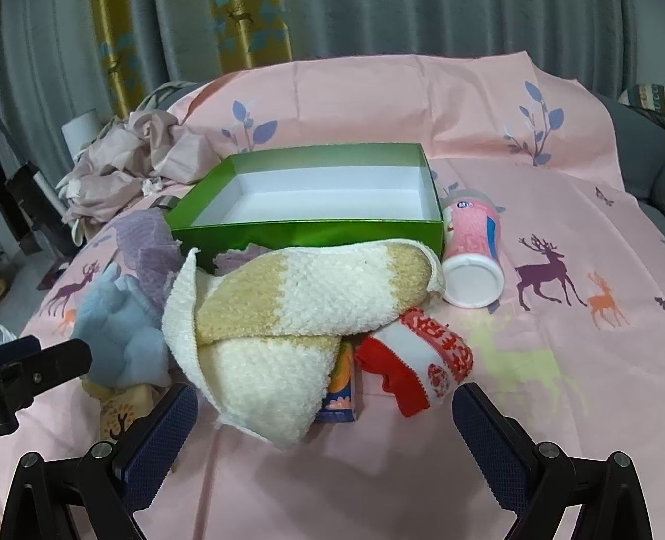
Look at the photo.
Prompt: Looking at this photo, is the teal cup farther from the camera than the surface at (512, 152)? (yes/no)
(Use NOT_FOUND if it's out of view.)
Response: NOT_FOUND

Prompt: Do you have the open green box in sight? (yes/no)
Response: yes

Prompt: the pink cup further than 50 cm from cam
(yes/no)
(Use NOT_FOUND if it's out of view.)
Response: no

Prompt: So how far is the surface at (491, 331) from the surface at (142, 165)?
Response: approx. 64.5 cm

